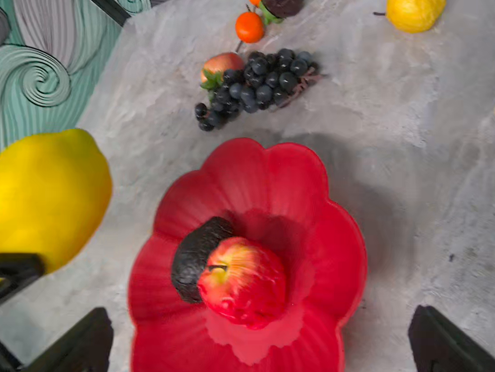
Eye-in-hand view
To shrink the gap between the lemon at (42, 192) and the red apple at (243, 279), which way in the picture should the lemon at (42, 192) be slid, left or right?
right

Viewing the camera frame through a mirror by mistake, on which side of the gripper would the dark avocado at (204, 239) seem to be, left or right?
right

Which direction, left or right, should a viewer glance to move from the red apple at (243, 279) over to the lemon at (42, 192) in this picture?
left

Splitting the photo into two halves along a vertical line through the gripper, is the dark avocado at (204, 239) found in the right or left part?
left

